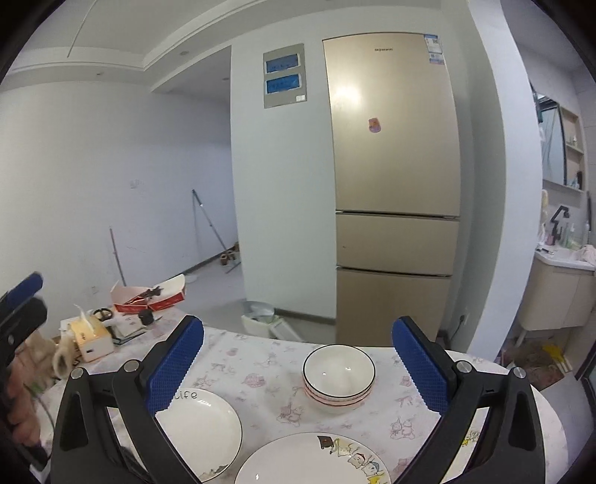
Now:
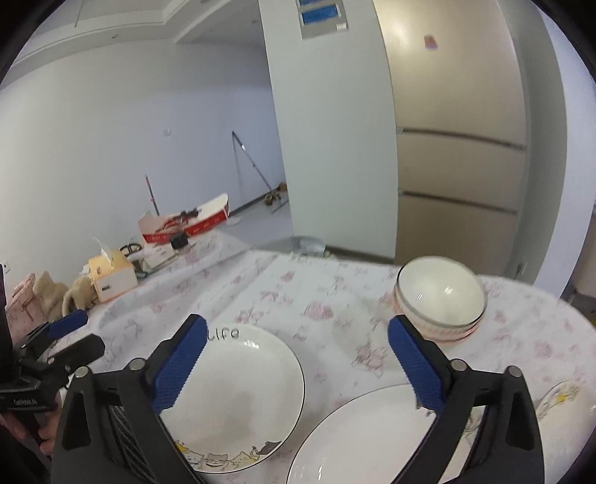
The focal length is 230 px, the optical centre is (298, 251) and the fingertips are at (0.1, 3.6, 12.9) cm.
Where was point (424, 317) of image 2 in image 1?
[323, 391]
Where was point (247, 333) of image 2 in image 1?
[202, 395]
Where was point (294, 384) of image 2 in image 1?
[235, 431]
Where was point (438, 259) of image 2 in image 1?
[341, 344]
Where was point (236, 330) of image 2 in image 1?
[194, 392]
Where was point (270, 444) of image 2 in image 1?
[221, 467]
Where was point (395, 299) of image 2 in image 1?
[303, 378]
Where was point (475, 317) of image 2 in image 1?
[367, 386]
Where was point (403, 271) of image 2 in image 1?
[312, 356]
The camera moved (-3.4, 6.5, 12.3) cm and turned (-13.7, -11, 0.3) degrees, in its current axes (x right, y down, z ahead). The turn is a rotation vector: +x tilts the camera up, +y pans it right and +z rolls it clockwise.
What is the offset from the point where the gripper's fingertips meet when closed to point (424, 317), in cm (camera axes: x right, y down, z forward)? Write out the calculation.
Match in image 1: (323, 391)
Lens distortion: too large to triangulate
Depth ≈ 19.4 cm
Right of the camera ≈ 12.4 cm
Down from the camera ≈ 6.5 cm
Offset = (right, down, depth) − fingertips = (12.4, 6.5, 19.4) − (0.1, 3.6, 12.9) = (12.3, 2.9, 6.5) cm
Between the fingers? no
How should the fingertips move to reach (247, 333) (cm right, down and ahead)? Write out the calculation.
Match in image 1: (202, 395)
Lens distortion: too large to triangulate
Depth ≈ 28.7 cm
Right of the camera ≈ -6.8 cm
Down from the camera ≈ 11.0 cm
Offset = (right, down, depth) − fingertips = (-6.8, 11.0, 28.7) − (0.1, 3.6, 12.9) = (-6.9, 7.4, 15.8) cm
Between the fingers? no
